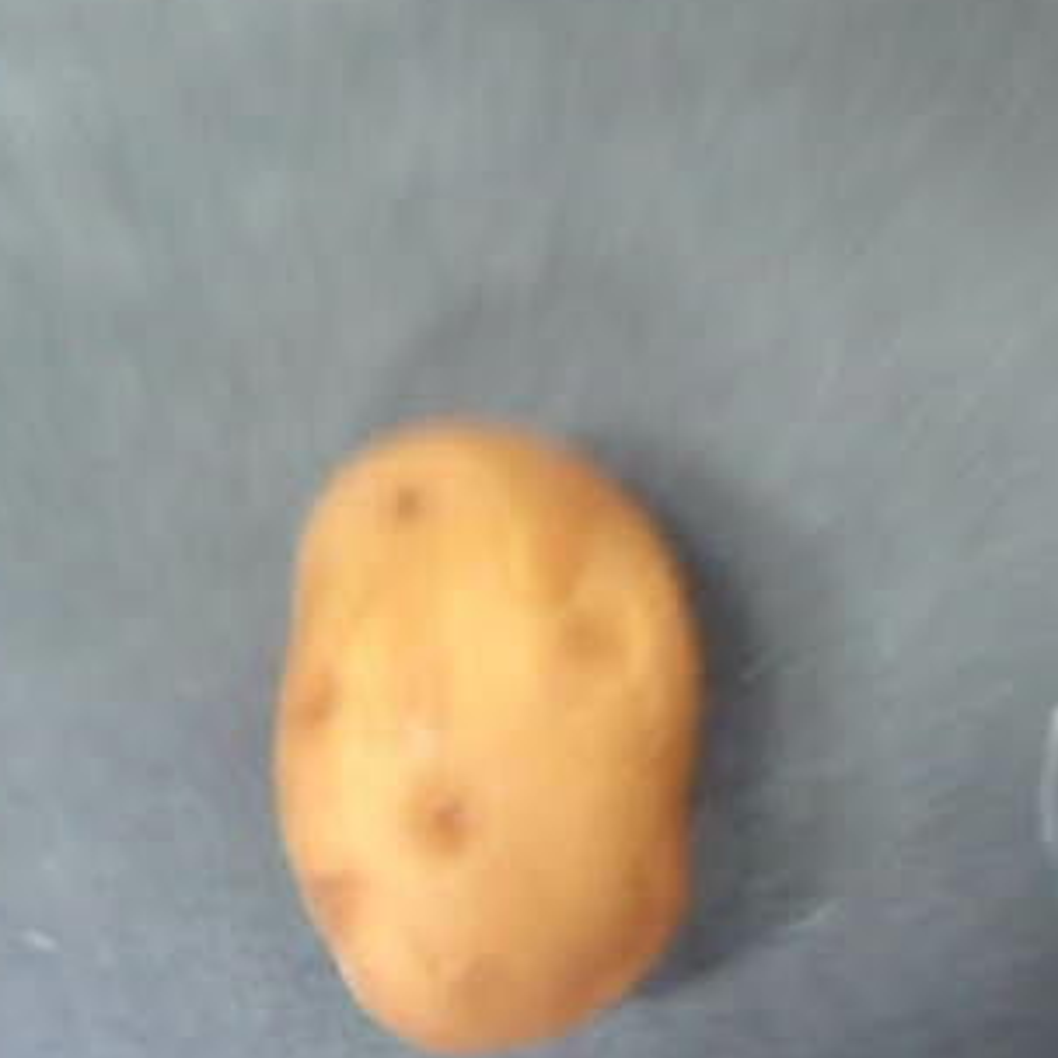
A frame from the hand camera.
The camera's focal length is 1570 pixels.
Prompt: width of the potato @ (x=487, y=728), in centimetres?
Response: 6.0

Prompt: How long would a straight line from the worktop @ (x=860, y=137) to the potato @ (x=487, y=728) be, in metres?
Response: 0.138

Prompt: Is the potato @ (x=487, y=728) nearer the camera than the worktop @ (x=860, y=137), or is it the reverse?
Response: potato

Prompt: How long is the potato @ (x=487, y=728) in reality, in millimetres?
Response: 88

